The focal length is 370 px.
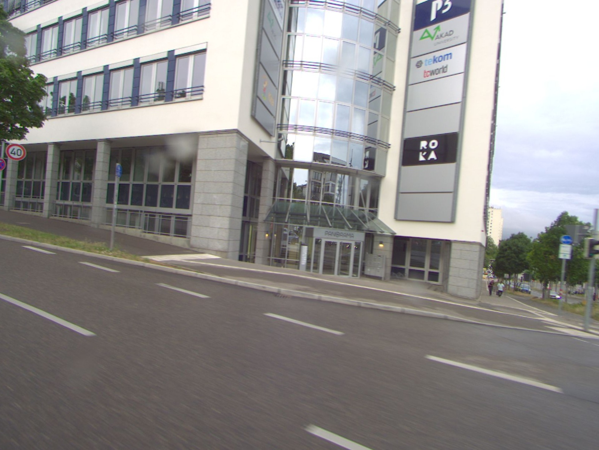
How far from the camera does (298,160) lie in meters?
21.2

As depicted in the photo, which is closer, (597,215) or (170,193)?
(597,215)

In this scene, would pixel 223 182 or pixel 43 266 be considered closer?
pixel 43 266

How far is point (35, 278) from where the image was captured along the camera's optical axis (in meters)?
6.98

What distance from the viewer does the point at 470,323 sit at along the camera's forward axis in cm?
976

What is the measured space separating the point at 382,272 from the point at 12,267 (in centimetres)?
1848

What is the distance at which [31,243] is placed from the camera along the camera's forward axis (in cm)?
1165

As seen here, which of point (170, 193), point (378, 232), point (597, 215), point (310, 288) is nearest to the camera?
point (310, 288)

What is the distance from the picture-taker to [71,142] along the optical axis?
2149 centimetres

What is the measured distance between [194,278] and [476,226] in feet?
50.5

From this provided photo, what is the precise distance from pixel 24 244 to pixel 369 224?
720 inches

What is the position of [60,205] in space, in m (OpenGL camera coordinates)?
(-14.16, 1.13, -21.84)

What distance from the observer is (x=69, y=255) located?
10792mm

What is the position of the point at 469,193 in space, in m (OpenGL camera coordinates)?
(9.06, 1.61, -19.77)

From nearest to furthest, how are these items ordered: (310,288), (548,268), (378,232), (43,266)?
(43,266) < (310,288) < (378,232) < (548,268)

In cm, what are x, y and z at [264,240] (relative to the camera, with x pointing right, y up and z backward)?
(-198, -83, -2055)

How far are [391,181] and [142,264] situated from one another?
1666cm

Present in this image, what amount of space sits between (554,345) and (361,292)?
17.0ft

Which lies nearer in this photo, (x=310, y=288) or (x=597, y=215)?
(x=310, y=288)

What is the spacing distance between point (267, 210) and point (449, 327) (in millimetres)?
13532

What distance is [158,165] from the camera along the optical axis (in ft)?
76.2

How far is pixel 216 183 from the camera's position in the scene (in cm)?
1578

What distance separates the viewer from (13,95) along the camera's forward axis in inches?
595
